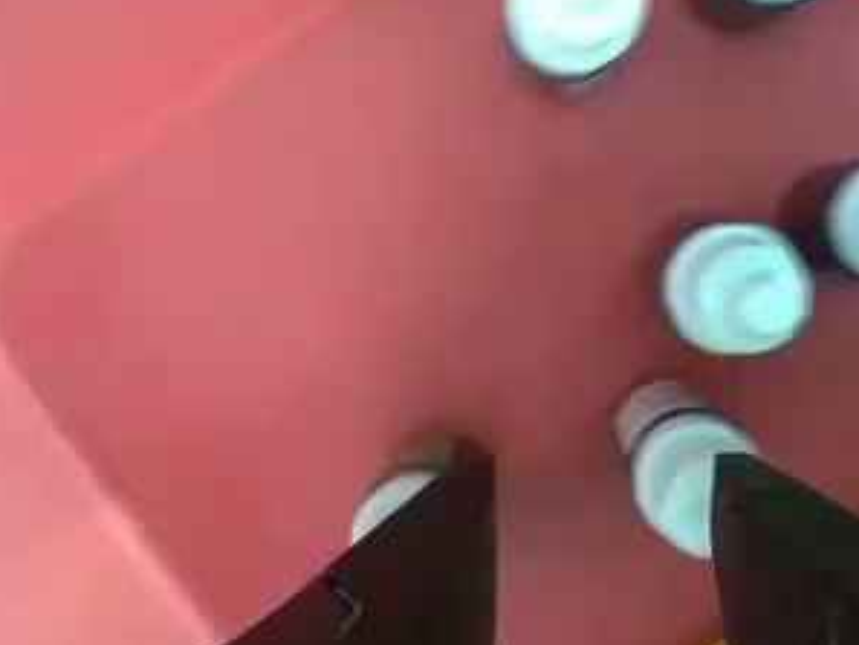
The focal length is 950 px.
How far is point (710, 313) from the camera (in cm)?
12.1
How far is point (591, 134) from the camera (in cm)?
15.7
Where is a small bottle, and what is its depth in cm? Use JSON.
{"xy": [675, 438], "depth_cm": 13.3}
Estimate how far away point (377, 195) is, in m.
0.158
